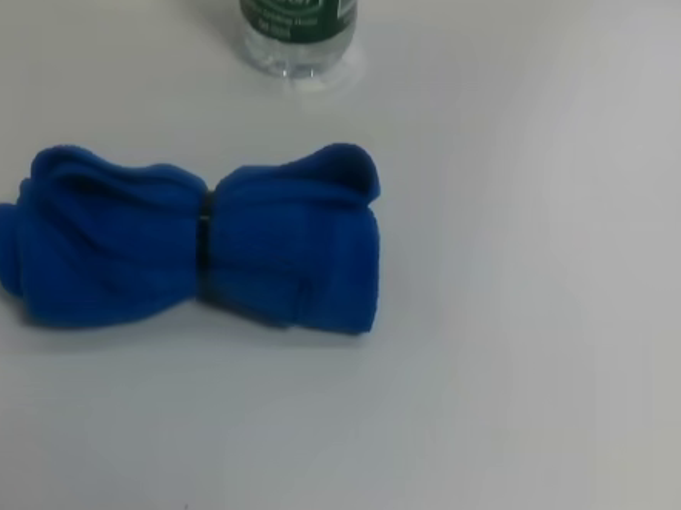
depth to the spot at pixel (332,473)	381 mm
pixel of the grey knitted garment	no grey knitted garment in this image
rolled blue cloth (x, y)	(187,239)
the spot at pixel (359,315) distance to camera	401 mm
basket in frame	no
